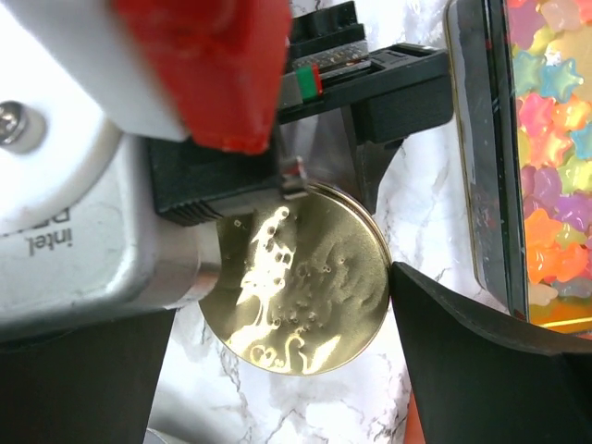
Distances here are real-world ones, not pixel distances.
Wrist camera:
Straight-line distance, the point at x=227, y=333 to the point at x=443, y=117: 11.6 centimeters.
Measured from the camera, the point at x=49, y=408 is 7.2 centimeters away.
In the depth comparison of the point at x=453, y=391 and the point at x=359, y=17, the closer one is the point at x=453, y=391.
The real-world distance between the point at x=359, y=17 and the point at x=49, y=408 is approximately 20.4 centimeters.
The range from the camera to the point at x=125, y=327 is 10.3 centimeters.
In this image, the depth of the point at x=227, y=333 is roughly 15.2 centimeters.
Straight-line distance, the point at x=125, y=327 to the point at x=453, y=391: 9.0 centimeters.
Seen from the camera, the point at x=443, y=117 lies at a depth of 9.0 centimeters.
